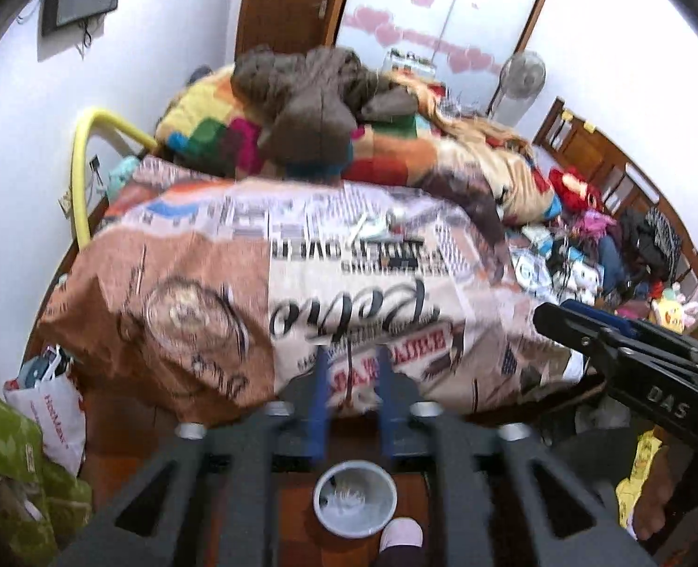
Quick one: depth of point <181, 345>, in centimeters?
34.7 cm
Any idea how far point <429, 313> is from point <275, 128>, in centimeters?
48.6 cm
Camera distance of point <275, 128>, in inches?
21.2 in
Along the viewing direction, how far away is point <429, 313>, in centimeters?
46.8 cm
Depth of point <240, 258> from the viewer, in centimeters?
45.6 cm
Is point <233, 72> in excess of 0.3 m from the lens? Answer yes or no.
yes
